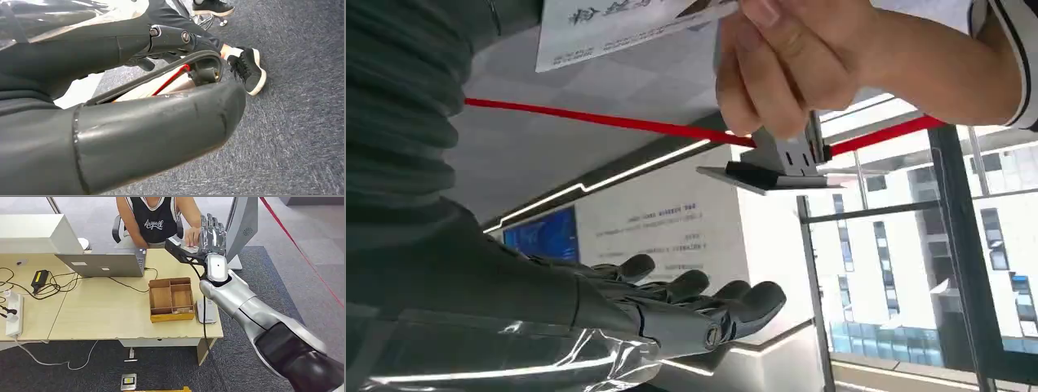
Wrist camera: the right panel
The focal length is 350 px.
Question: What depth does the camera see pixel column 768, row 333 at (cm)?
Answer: Roughly 307.6 centimeters.

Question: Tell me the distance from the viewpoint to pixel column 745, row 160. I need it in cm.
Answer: Estimated at 125.5 centimeters.

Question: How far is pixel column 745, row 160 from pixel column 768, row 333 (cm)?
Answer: Straight line: 229.5 centimeters.

